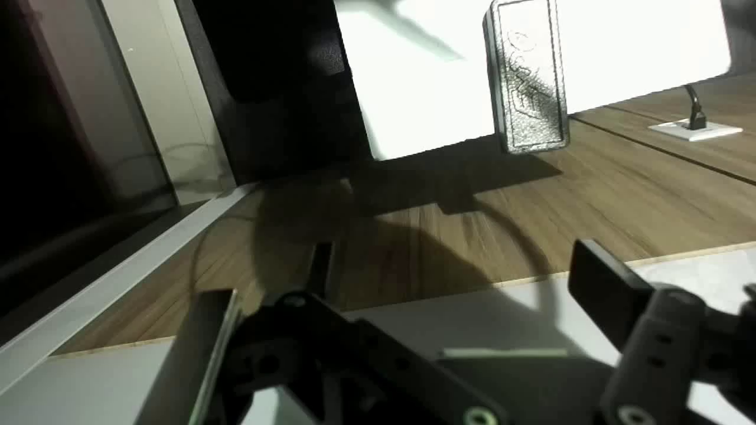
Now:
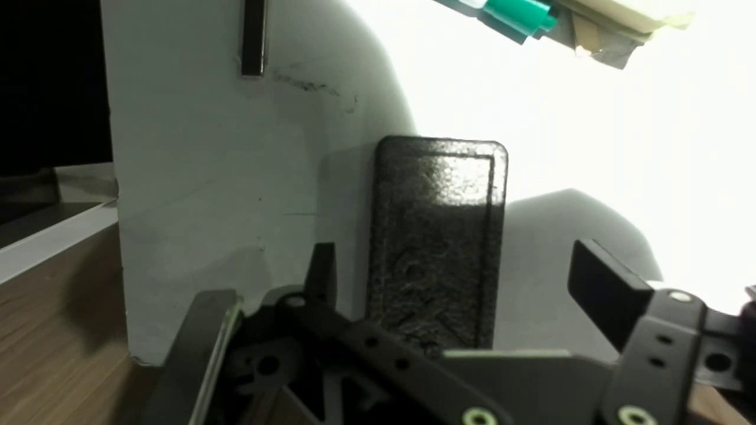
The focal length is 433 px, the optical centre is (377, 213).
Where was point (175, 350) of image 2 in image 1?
on the gripper
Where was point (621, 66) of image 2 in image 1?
out of view
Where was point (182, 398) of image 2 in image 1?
on the gripper
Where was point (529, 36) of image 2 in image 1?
out of view
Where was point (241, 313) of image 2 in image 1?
on the gripper
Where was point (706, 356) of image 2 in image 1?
on the gripper
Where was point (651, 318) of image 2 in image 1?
on the gripper
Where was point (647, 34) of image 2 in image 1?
out of view
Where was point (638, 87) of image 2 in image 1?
out of view
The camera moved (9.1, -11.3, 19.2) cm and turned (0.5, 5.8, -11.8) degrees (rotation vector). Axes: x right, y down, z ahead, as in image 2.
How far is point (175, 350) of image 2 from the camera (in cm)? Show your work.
Match in image 1: it moves with the camera, so can't triangulate
Depth ≈ 9.3 cm
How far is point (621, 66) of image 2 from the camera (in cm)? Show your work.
Match in image 1: out of view, so can't triangulate
Depth ≈ 17.9 cm
